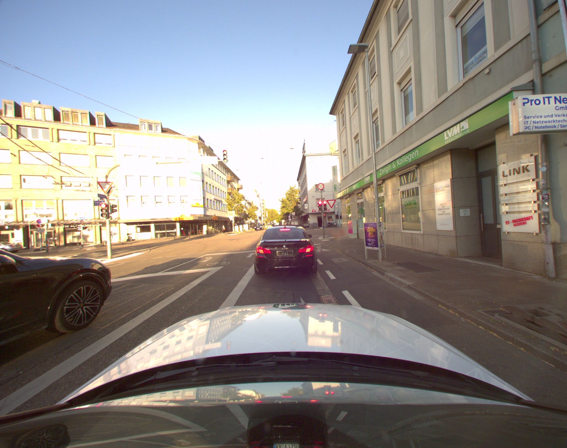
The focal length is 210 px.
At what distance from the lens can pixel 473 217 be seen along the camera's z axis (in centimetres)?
639

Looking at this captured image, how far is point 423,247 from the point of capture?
7.94 m

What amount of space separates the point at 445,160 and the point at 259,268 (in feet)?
21.4

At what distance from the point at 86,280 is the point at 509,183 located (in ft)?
27.9

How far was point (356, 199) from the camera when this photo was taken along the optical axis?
15.0m

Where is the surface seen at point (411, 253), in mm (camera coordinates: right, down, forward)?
(4484, 1113, 7671)

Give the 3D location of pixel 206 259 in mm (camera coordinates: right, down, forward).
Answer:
(-3711, 1650, 9755)

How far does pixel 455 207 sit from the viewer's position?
21.0 ft

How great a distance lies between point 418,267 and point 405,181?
509cm

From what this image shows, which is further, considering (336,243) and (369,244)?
(336,243)

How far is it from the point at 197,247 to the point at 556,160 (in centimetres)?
1711

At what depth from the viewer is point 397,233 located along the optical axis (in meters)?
9.76

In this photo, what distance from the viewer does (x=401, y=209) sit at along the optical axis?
9293 millimetres

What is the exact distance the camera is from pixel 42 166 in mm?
27908

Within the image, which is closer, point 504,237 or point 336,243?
point 504,237

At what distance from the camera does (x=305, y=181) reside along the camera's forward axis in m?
52.4

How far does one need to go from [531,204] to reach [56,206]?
4324cm

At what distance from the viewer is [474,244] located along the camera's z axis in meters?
6.40

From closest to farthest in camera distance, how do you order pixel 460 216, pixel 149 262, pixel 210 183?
pixel 460 216 → pixel 149 262 → pixel 210 183

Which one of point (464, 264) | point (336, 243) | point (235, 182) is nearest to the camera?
point (464, 264)

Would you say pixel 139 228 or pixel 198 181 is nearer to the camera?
pixel 139 228

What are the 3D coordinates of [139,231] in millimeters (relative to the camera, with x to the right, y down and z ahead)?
(-22617, 1323, 32343)

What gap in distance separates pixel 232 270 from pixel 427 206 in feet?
23.5
